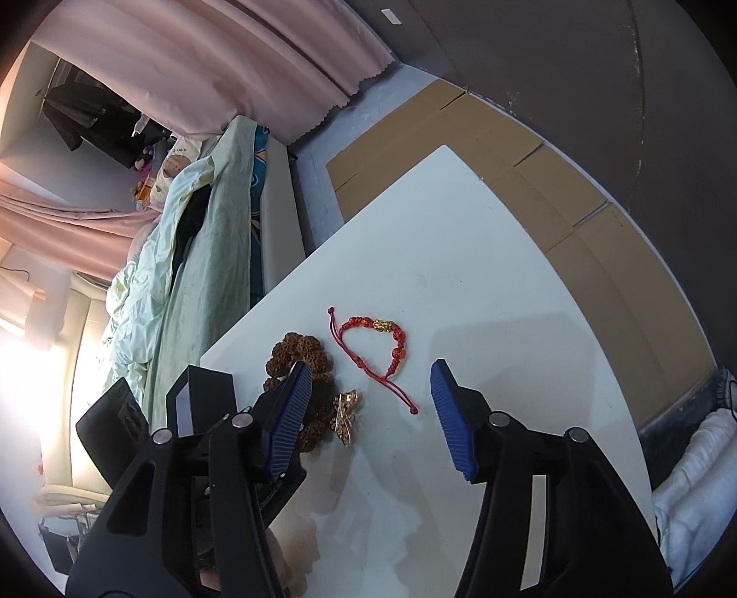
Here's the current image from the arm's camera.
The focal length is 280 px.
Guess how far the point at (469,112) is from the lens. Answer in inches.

That's 32.0in.

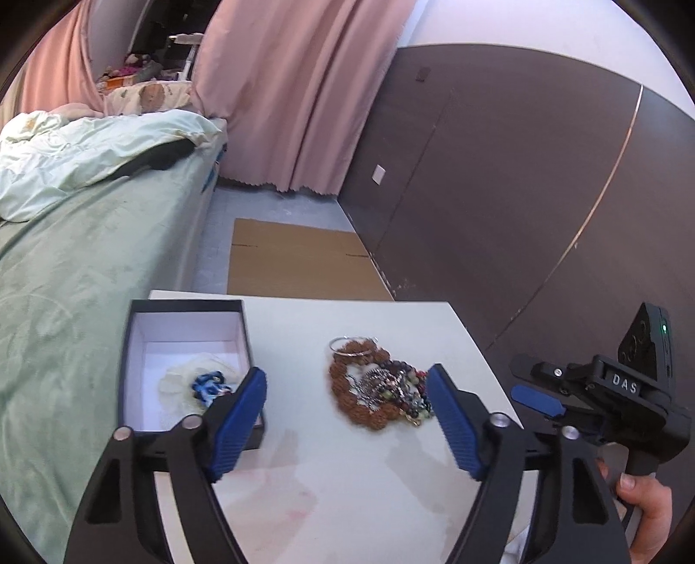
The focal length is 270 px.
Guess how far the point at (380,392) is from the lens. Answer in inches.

That's 10.1in.

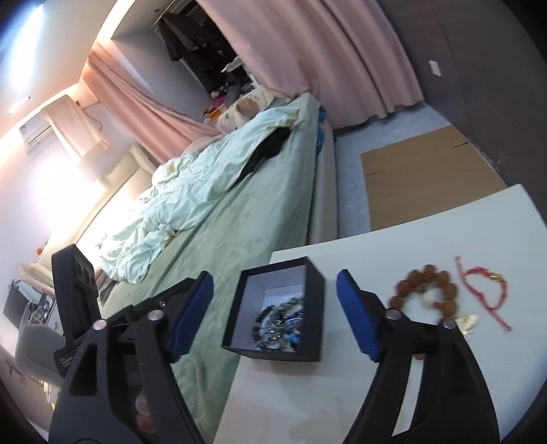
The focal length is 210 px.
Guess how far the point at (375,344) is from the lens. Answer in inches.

That's 2.5in.

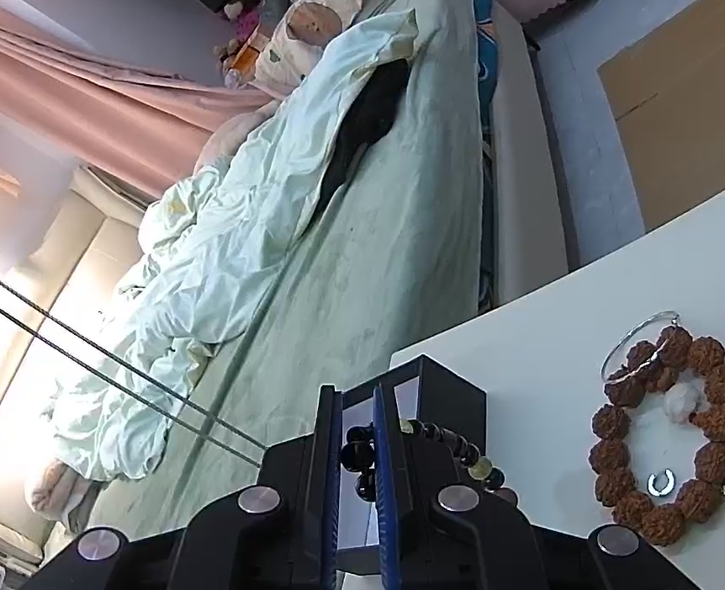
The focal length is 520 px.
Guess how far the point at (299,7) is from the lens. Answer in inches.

That's 65.2in.

